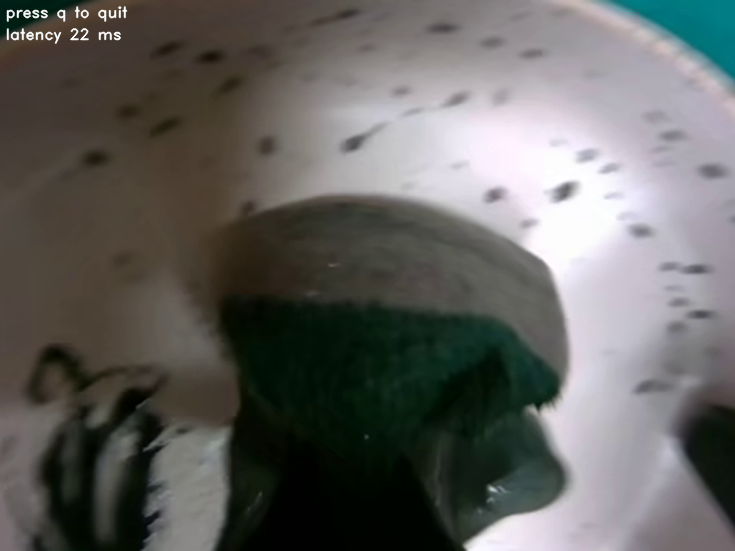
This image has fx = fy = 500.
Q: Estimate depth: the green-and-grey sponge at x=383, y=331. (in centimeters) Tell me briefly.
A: About 9.0 centimeters from the camera.
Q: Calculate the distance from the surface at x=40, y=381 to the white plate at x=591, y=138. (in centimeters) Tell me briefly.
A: Roughly 10.3 centimeters.
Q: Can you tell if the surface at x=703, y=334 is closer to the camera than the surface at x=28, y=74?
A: no
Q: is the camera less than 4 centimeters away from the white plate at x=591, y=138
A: no
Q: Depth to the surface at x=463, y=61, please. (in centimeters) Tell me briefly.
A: Close to 7.5 centimeters.
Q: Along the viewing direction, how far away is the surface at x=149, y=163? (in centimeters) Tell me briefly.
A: Roughly 7.3 centimeters from the viewpoint.
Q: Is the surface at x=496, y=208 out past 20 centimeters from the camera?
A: no
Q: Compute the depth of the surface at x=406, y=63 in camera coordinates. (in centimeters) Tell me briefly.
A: 7.4 centimeters or so.
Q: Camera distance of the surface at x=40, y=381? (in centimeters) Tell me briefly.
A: The surface at x=40, y=381 sits about 8.3 centimeters away.
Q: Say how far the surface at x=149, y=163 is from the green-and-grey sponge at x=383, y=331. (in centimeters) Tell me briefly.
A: My estimate is 4.8 centimeters.
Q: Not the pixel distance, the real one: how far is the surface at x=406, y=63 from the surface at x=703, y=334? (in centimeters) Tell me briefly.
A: approx 8.5 centimeters
